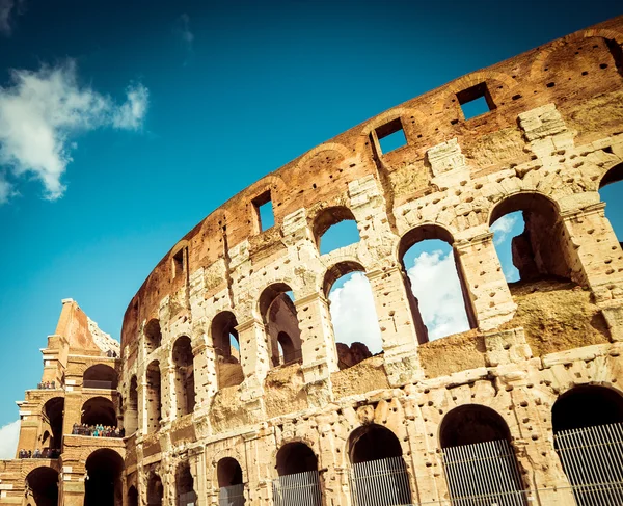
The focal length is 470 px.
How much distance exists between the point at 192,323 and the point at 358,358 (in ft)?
17.1

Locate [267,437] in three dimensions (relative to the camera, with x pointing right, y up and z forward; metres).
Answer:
(-1.01, -4.23, 10.85)

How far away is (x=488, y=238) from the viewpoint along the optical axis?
9.84 m

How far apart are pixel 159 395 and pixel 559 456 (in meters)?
12.2

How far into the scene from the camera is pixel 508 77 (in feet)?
37.2

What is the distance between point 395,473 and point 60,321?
1976 centimetres

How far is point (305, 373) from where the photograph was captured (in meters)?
10.7

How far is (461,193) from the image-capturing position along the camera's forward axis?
10.5m

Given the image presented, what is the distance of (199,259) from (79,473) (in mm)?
8455

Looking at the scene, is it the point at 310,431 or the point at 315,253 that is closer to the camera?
the point at 310,431

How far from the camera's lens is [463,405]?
8727 millimetres

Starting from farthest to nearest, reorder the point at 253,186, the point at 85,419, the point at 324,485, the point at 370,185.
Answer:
the point at 85,419
the point at 253,186
the point at 370,185
the point at 324,485

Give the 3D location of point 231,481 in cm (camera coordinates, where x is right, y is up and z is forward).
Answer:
(-206, -586, 1216)

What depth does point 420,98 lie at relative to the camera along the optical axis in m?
12.2

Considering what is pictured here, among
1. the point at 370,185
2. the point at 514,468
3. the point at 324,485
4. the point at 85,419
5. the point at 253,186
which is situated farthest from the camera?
the point at 85,419

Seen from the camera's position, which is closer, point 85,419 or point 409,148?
point 409,148

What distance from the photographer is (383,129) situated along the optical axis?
12.6 metres

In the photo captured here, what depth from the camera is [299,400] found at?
10641 millimetres

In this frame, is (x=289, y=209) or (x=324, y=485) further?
(x=289, y=209)

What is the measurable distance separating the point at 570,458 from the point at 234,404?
7.37 metres

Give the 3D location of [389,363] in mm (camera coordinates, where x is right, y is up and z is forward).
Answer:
(1603, -2250, 9695)

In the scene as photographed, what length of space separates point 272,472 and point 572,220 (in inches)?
323

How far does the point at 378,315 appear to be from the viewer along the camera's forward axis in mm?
10328
